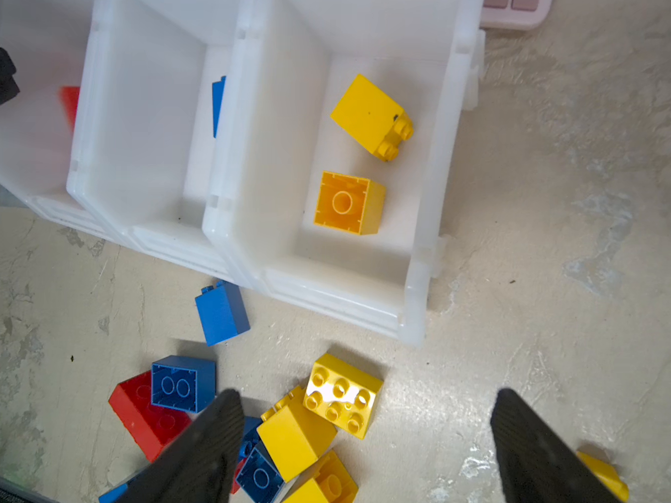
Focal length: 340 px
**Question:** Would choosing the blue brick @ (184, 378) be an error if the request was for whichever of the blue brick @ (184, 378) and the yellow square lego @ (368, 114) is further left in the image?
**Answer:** No

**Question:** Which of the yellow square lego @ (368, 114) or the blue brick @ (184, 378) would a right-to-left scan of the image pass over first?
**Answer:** The yellow square lego

